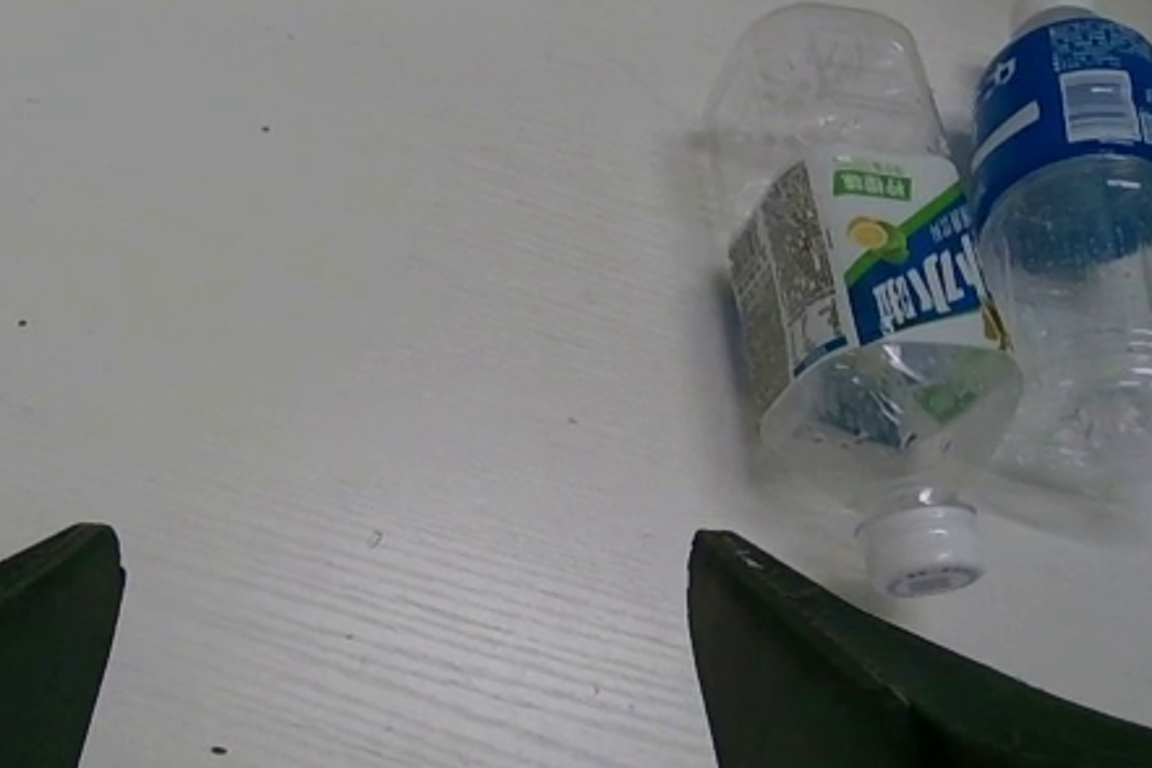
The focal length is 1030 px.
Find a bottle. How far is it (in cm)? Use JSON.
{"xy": [881, 372], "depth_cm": 28.2}
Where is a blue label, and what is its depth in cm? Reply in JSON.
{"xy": [1077, 87], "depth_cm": 34.6}
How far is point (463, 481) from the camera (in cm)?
31.3
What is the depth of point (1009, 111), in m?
0.360
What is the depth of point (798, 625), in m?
0.104
